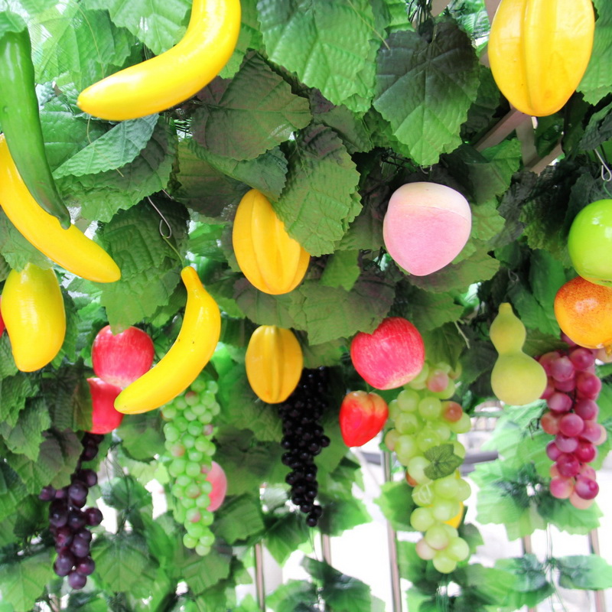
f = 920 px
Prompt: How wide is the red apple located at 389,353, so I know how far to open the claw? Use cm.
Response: Roughly 8.0 centimetres

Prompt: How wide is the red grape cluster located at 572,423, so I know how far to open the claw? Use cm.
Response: Roughly 7.6 centimetres

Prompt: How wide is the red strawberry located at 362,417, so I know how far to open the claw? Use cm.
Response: Roughly 5.8 centimetres

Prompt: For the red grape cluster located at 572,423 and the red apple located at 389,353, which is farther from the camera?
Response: The red grape cluster

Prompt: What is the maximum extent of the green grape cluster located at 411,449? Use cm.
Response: Roughly 26.4 centimetres

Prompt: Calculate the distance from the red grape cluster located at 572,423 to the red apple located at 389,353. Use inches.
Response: Roughly 12.7 inches

